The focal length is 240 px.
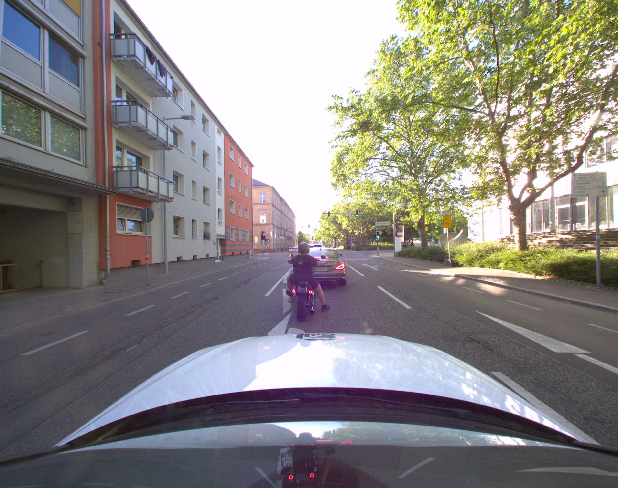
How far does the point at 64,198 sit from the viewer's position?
892cm

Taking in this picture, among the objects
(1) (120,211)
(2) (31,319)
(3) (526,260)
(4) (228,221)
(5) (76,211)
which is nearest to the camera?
(2) (31,319)

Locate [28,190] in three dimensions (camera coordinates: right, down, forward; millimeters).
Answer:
(-9085, -1705, 7820)

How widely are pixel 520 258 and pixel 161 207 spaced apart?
1786 centimetres

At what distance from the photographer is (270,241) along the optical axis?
160 ft

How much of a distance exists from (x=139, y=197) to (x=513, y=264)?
17.4 m

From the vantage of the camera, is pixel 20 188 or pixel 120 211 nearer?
pixel 20 188

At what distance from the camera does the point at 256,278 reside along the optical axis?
11560 millimetres

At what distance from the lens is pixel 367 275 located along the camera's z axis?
37.9 ft

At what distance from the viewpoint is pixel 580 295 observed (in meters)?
6.36

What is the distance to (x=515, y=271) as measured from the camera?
10343mm

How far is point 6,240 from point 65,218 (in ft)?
8.01

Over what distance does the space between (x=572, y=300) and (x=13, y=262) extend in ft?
60.3

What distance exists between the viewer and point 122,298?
7839 millimetres

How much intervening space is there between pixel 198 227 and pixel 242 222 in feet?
34.1

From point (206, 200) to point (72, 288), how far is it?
11756mm

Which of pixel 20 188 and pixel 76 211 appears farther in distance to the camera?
pixel 76 211

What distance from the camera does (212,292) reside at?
835 cm

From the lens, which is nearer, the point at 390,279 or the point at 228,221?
the point at 390,279

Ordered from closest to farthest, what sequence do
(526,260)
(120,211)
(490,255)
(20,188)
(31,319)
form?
(31,319)
(20,188)
(526,260)
(120,211)
(490,255)

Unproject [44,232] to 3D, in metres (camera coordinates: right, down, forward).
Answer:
(-10.13, -0.43, 9.22)

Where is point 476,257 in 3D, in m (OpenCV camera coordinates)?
(9.22, 0.71, 12.94)

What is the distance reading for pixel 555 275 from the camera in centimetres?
874
